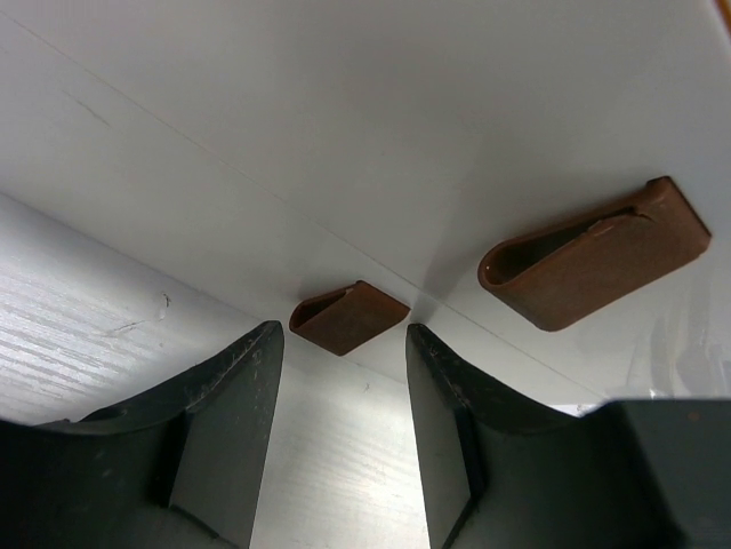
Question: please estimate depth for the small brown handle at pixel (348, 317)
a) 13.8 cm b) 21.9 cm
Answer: a) 13.8 cm

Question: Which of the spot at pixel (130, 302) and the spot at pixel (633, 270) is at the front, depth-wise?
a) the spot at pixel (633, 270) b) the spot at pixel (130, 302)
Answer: a) the spot at pixel (633, 270)

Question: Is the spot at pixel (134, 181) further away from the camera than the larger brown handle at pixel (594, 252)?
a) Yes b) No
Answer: a) Yes

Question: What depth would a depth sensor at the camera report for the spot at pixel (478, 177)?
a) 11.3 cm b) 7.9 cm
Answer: b) 7.9 cm

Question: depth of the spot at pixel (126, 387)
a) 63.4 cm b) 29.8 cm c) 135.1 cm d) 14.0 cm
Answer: d) 14.0 cm

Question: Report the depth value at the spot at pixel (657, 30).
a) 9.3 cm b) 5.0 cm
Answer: b) 5.0 cm

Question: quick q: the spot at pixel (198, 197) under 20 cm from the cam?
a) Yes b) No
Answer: a) Yes

